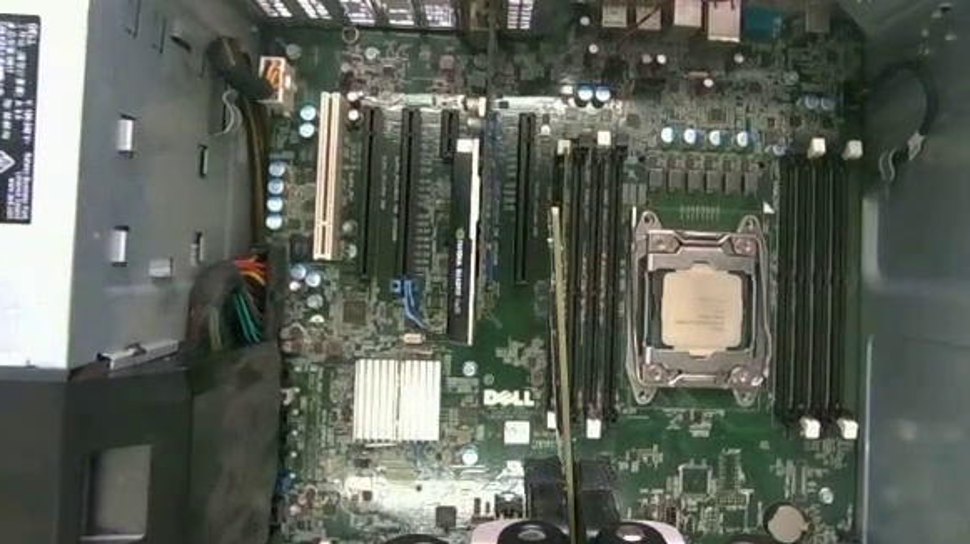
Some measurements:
Q: If a spotlight crossed the photo starting at the left edge, would it light the processor socket after or before lighting the centre?
A: after
Q: If an object at the centre and the processor socket were listed from right to left, would the processor socket be listed after or before the centre object?
A: before
